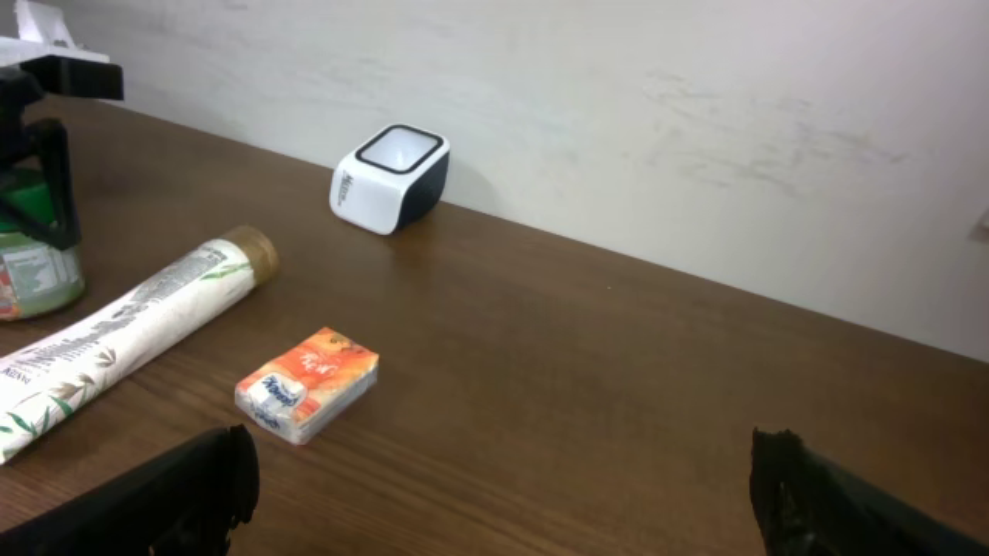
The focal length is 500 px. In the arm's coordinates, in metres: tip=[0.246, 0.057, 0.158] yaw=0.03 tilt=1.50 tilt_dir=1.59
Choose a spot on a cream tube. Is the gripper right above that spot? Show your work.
Cream tube: pixel (70, 365)
Where the gripper would land: below the image
Offset right in the image ≈ -0.210 m
Offset up in the image ≈ 0.147 m
Image right, in the arm's axes = (cos(yaw), sin(yaw)) = (cos(0.03), sin(0.03)) = (1.000, 0.030)
Image up, in the arm's axes = (-sin(yaw), cos(yaw)) = (-0.030, 1.000)
Move = offset right · image right + offset up · image up = -0.210 · (1.000, 0.030) + 0.147 · (-0.030, 1.000) = (-0.214, 0.141) m
Goal = tip + move = (0.246, 0.057) + (-0.214, 0.141) = (0.032, 0.198) m
Distance to move = √((-0.214)² + 0.141²) = 0.256 m
Lined up (within 0.02 m)? 0.256 ≥ 0.02, so no
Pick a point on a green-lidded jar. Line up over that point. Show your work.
Green-lidded jar: pixel (42, 284)
Where the gripper would land: below the image
Offset right in the image ≈ -0.275 m
Offset up in the image ≈ 0.215 m
Image right, in the arm's axes = (cos(yaw), sin(yaw)) = (cos(0.03), sin(0.03)) = (1.000, 0.030)
Image up, in the arm's axes = (-sin(yaw), cos(yaw)) = (-0.030, 1.000)
Move = offset right · image right + offset up · image up = -0.275 · (1.000, 0.030) + 0.215 · (-0.030, 1.000) = (-0.281, 0.207) m
Goal = tip + move = (0.246, 0.057) + (-0.281, 0.207) = (-0.035, 0.264) m
Distance to move = √((-0.281)² + 0.207²) = 0.349 m
Lined up before the move (within 0.02 m)? 0.349 ≥ 0.02, so no
